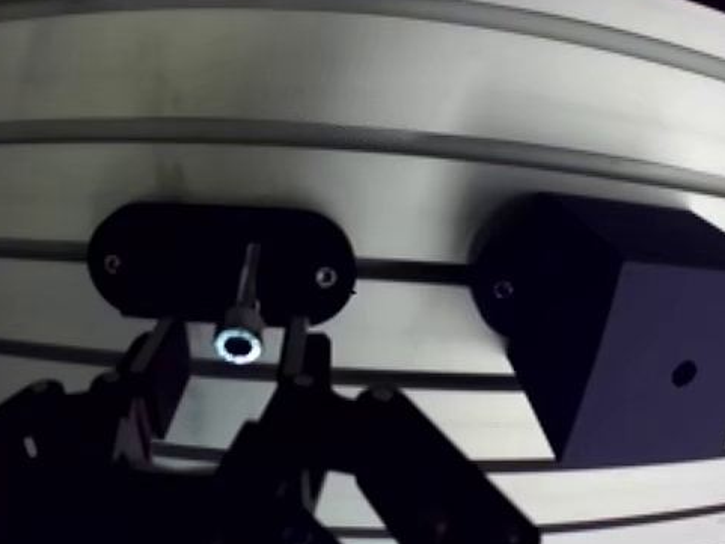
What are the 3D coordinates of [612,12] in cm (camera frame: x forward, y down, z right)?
(18.7, -9.8, 9.5)

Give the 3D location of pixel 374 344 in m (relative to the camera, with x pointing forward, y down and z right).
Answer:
(0.237, 0.030, 0.005)

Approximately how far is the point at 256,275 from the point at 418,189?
2.64 inches

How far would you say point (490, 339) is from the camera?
9.42 inches

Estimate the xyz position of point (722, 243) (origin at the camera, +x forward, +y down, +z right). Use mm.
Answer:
(180, -11, 131)

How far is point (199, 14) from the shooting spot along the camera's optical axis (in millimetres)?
183

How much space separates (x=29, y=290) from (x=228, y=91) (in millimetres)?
123

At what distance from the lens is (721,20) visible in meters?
0.19

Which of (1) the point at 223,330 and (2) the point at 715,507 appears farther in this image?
(2) the point at 715,507

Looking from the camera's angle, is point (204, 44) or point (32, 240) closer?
point (204, 44)

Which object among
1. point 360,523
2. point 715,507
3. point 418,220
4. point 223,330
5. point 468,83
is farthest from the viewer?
point 715,507

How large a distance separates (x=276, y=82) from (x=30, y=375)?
0.579 feet

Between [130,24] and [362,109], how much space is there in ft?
0.30

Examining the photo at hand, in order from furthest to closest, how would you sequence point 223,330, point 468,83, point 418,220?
point 418,220
point 468,83
point 223,330

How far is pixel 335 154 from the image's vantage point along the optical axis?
0.676 ft

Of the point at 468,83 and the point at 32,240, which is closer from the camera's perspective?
the point at 468,83

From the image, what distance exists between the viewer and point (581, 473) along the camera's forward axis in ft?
0.90

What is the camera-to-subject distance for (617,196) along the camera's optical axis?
0.22m

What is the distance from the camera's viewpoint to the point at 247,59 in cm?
19.0

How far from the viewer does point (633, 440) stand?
0.18 m

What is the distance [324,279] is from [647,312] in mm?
114

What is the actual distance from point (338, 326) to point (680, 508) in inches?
9.70

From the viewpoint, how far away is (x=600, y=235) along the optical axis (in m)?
0.17
